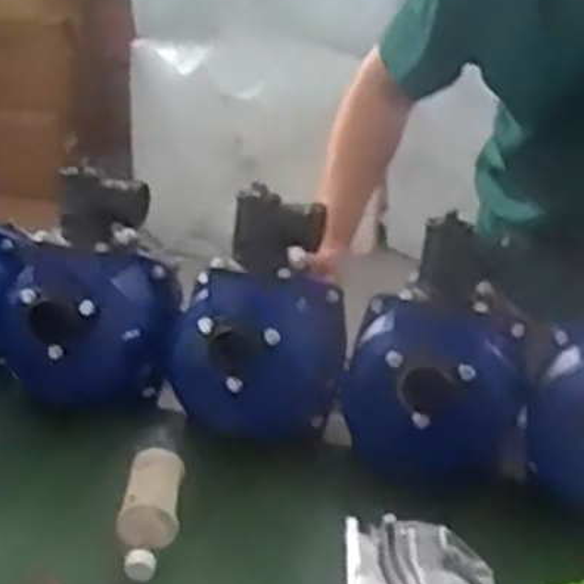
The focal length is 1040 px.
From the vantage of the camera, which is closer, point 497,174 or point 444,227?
point 444,227

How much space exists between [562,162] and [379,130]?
0.246 metres

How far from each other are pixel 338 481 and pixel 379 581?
30.3 centimetres

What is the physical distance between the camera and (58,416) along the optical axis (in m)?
1.318

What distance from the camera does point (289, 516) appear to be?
47.03 inches

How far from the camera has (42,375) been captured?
1.276 metres

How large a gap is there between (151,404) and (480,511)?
1.436ft

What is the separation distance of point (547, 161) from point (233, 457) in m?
0.546

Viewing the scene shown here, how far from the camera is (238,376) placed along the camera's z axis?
3.893 ft

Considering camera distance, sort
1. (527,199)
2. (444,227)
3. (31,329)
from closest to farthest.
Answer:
(444,227)
(31,329)
(527,199)

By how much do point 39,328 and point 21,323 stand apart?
0.092ft

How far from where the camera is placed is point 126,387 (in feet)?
4.351

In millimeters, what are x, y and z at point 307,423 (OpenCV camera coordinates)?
(19, 161, 1270)

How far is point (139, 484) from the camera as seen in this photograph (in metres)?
1.144

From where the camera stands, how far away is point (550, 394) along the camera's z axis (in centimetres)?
115.8

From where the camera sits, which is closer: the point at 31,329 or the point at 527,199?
the point at 31,329

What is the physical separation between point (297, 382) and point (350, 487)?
0.137 metres

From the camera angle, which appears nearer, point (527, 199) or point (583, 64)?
point (583, 64)

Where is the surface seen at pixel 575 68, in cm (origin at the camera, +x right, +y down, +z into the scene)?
(33.0, -26.0, 126.1)

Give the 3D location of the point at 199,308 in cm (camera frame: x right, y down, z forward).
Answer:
(-11.1, 2.1, 125.3)

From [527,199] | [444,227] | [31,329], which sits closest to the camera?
[444,227]

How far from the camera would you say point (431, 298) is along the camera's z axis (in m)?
1.163

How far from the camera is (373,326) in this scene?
3.967ft
